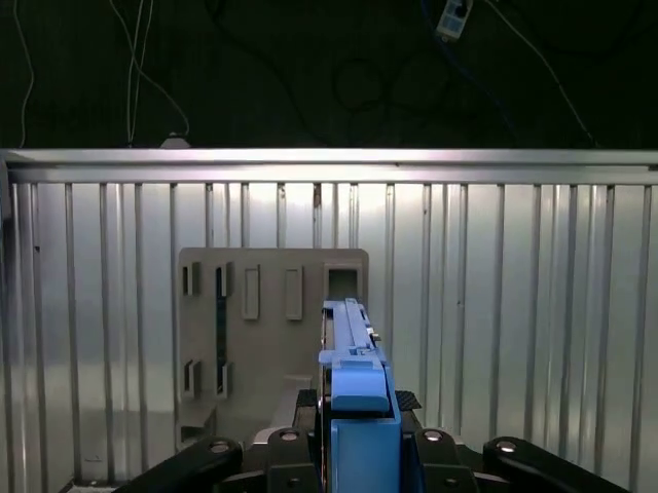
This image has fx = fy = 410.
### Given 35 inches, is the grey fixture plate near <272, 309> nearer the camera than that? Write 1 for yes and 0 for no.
1

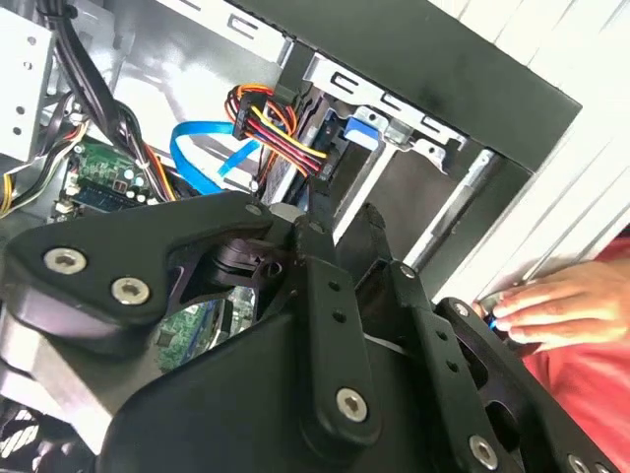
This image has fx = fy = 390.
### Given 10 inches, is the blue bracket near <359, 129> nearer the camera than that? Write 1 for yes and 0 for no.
1

